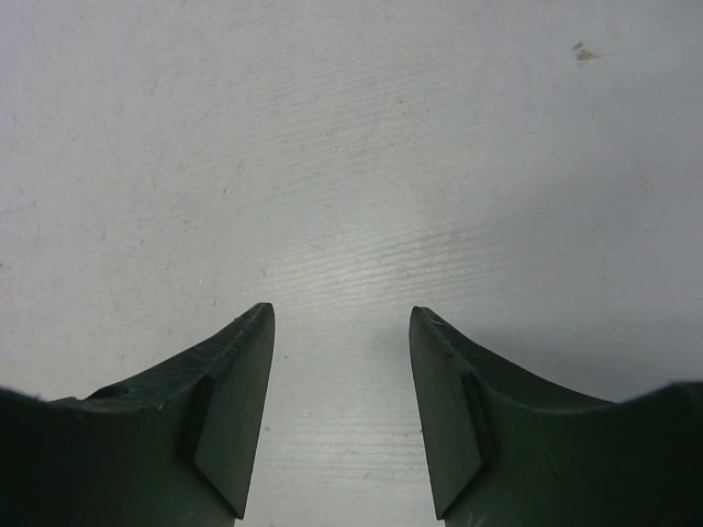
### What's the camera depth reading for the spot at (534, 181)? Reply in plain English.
Depth: 20.4 cm.

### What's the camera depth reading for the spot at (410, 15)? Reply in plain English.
Depth: 23.5 cm.

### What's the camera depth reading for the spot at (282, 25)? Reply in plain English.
Depth: 26.3 cm.

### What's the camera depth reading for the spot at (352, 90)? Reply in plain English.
Depth: 24.2 cm.

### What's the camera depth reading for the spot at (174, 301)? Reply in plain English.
Depth: 27.0 cm.

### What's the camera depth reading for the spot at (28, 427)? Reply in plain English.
Depth: 3.9 cm.

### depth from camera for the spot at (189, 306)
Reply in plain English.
It's 26.5 cm away.

